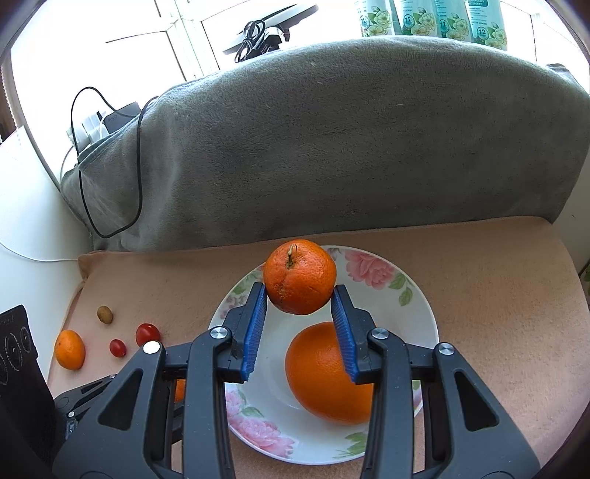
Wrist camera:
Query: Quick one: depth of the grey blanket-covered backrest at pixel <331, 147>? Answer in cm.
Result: About 16 cm.
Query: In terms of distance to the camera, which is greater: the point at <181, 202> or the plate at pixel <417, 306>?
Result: The point at <181, 202>.
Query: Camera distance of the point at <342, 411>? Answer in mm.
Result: About 90 mm.
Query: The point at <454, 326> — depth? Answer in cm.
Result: About 14 cm.
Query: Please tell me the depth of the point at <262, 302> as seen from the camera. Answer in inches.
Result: About 4 in.
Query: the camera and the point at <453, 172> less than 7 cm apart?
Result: No.
